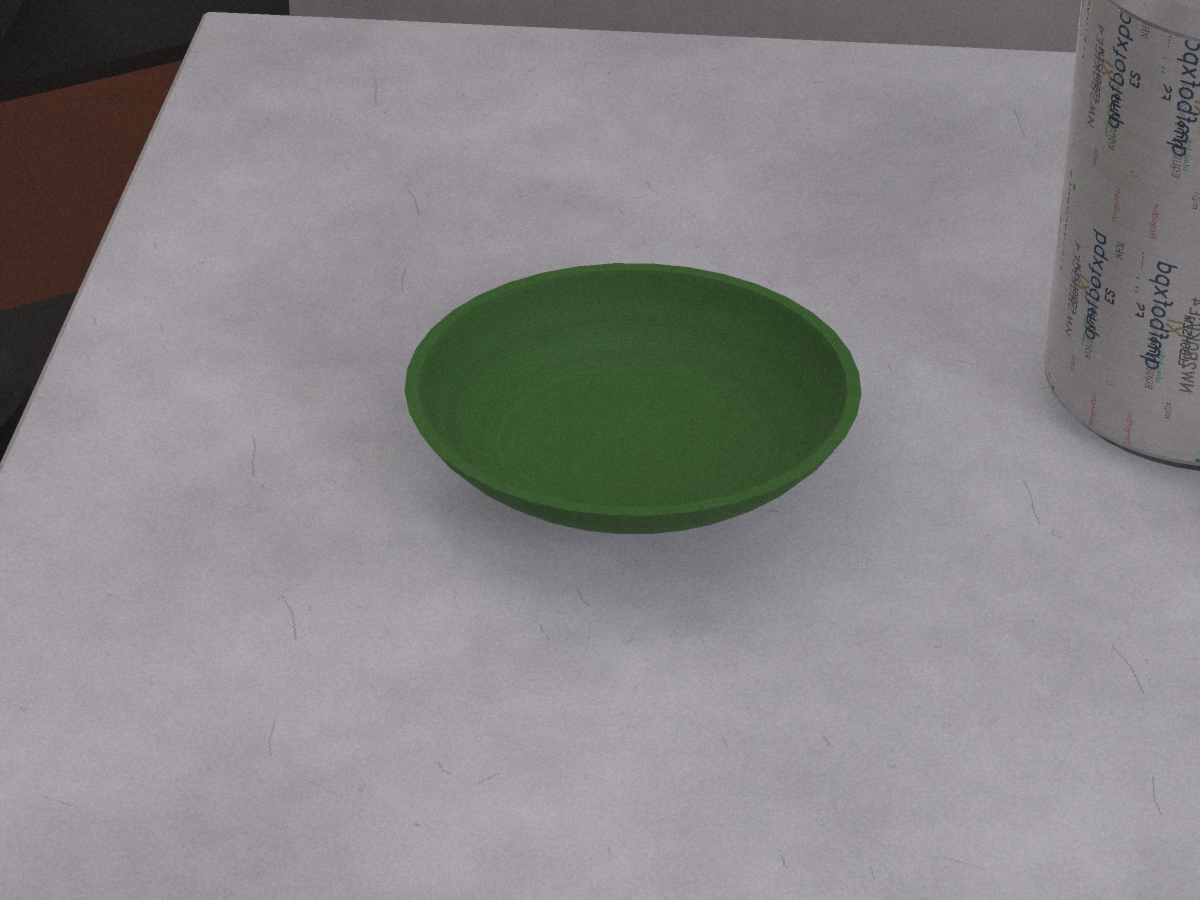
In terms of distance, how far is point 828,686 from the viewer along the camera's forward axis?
60.8 cm

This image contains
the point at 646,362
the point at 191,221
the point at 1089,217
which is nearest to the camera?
the point at 1089,217

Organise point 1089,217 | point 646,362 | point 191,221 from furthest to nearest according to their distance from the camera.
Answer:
point 191,221 > point 646,362 > point 1089,217

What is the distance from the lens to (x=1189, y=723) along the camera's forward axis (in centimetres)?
59.9

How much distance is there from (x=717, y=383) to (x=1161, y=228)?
0.360 ft

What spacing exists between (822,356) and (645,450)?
0.045 metres

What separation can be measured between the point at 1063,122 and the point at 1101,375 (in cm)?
15.2

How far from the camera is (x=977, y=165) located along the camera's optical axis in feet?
2.565

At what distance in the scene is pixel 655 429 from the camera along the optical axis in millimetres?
676

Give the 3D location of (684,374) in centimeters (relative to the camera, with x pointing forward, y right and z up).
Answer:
(69.2, 1.9, 1.7)

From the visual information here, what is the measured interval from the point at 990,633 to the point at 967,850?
0.067m

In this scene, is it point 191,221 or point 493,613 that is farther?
point 191,221

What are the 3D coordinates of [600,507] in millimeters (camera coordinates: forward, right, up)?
(623, 0, -12)

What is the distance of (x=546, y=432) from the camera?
0.674m

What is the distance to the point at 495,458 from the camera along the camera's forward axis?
0.664 metres

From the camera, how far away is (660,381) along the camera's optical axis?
69.1 cm

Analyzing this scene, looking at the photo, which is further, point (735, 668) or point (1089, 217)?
point (1089, 217)

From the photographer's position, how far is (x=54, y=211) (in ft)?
7.856

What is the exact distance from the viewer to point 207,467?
2.198ft

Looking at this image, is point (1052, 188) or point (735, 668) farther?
point (1052, 188)

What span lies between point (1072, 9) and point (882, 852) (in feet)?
1.651

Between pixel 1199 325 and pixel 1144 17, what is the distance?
0.228 ft

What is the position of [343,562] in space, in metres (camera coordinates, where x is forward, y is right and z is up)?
(0.642, -0.054, -0.024)
